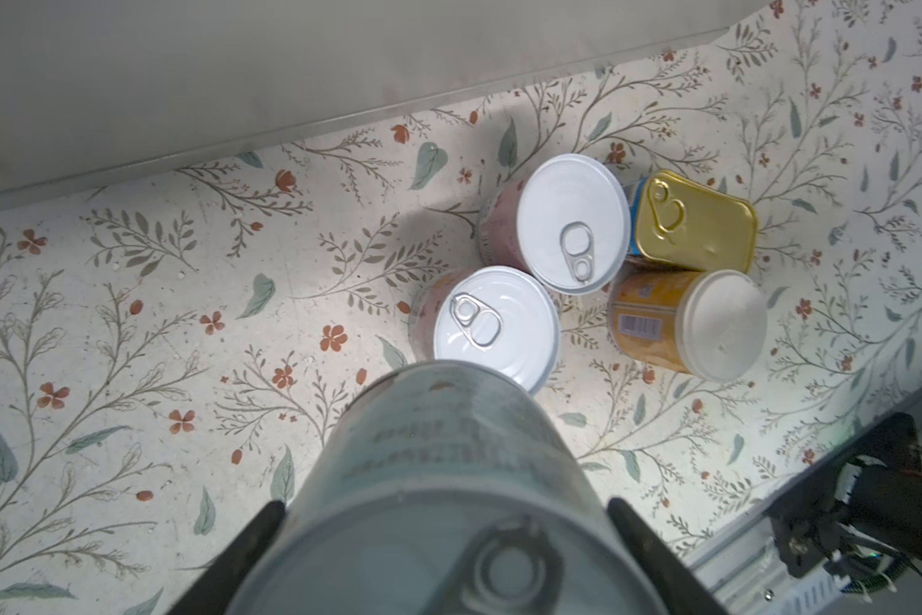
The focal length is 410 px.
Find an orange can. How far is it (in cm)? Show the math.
Position in the image: (688, 321)
Opposite edges: (686, 271), (689, 372)
Size in pixels = √((689 − 686)² + (372 − 271)²) = 101 px
Actual size ≈ 6.0 cm
Distance = focal length × actual size / size in pixels = 410 × 6.0 / 101 = 24.4 cm
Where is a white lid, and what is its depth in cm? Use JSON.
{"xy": [573, 204], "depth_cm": 23.7}
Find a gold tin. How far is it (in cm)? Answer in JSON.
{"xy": [696, 227], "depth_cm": 27.8}
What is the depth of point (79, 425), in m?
0.22
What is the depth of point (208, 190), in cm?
23.6
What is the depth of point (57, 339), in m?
0.22
